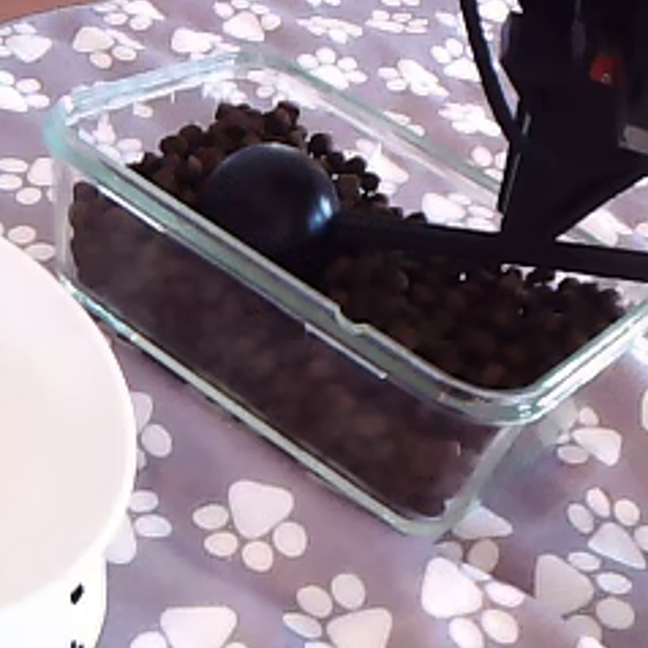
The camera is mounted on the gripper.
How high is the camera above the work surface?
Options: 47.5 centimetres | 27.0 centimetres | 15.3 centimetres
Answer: 27.0 centimetres
